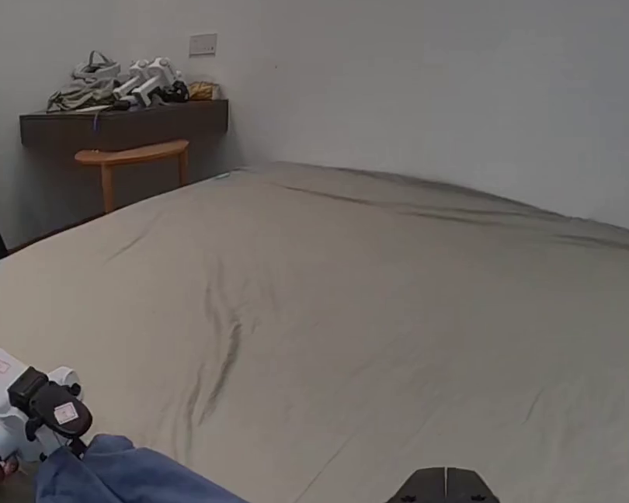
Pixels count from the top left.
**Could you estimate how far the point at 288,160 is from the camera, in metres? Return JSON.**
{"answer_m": 1.818}

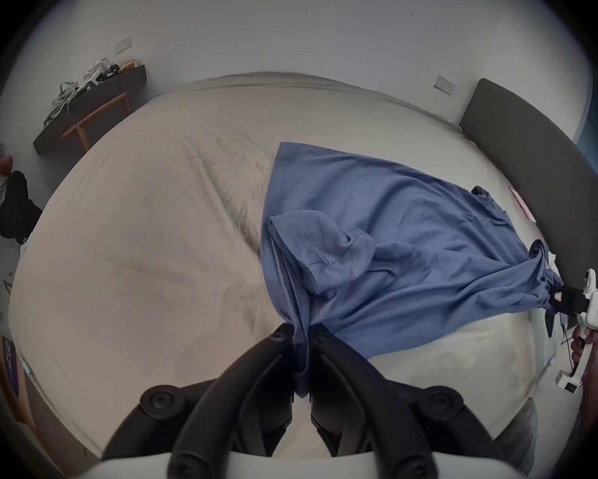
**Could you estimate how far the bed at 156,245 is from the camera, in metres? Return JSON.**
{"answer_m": 0.184}

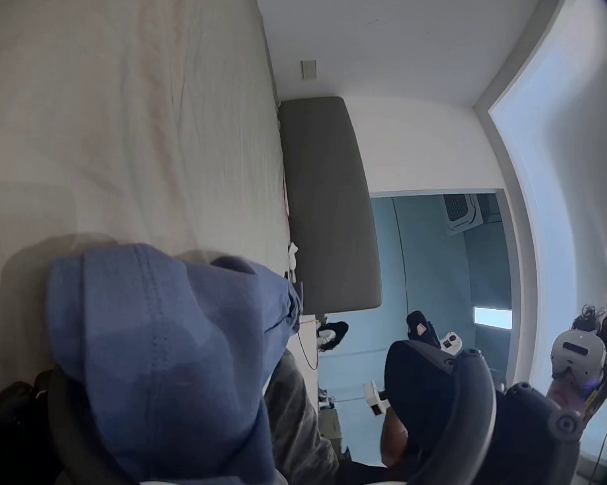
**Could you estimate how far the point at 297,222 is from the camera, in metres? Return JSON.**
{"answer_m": 1.282}

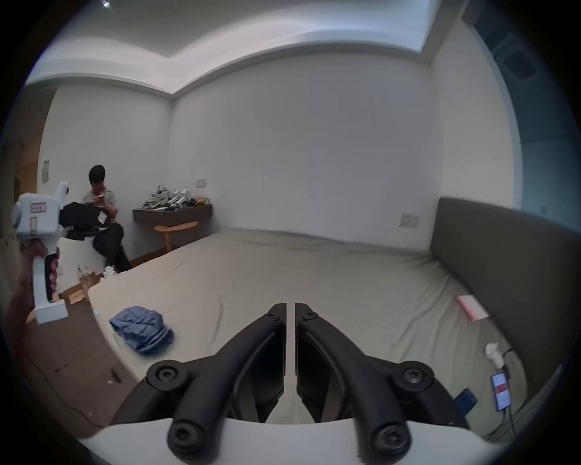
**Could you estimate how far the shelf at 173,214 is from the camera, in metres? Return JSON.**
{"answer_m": 1.330}

